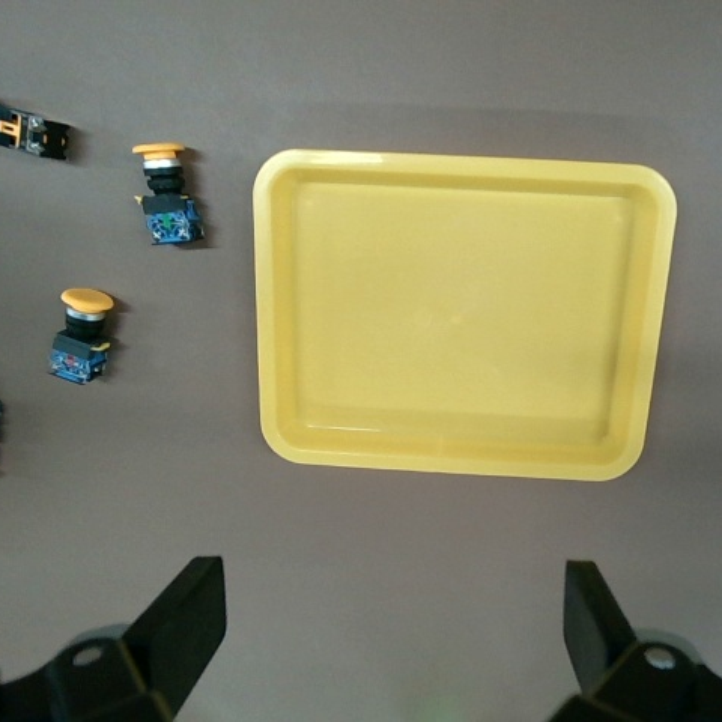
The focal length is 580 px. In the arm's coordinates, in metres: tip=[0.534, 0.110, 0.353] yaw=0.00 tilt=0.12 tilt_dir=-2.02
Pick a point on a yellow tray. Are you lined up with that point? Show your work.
Yellow tray: at (461, 309)
Spot straight below the gripper: (444, 339)
Offset right in the image ~ 0.014 m
Offset up in the image ~ 0.027 m
Image right, in the arm's axes = (cos(yaw), sin(yaw)) = (cos(0.00), sin(0.00)) = (1.000, 0.000)
Image up, in the arm's axes = (-sin(yaw), cos(yaw)) = (0.000, 1.000)
Move = offset right * image right + offset up * image up = 0.014 * (1.000, 0.000) + 0.027 * (0.000, 1.000) = (0.014, 0.027) m
Target = tip + move = (0.534, 0.110) + (0.014, 0.027) = (0.548, 0.137) m
Length of the move = sqrt(0.014**2 + 0.027**2) = 0.030 m
Lined up (within 0.02 m)? 0.030 >= 0.02, so no
